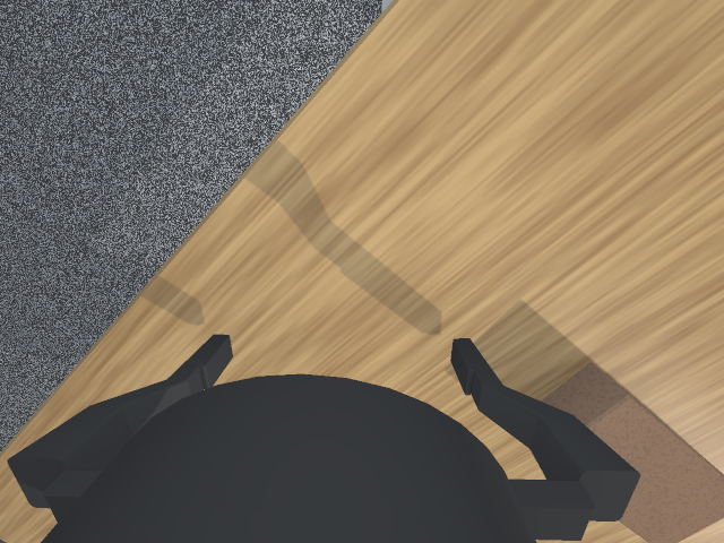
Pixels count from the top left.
**Question:** Need the camera-distance difference: the point at (x=182, y=35) minus the point at (x=708, y=200). Report lengths in mm. Number only.
**Answer:** 514

**Question:** Is the gap between the camera and the point at (x=177, y=230) smaller than 2000 millimeters?
**Answer:** yep

**Question:** I want to know how far the box seen at (x=661, y=458) is from the camera. Report lengths in mm. Number only.
**Answer:** 121

**Question:** Depth comparison between the point at (x=395, y=379) and the point at (x=553, y=117): which is farther?
**Answer:** point at (x=395, y=379)

**Question:** Would the point at (x=488, y=120) be more than 200 millimeters from the camera in this shot?
**Answer:** nope

**Question:** Estimate depth: the point at (x=621, y=8). Report lengths in mm. Number only.
**Answer:** 93

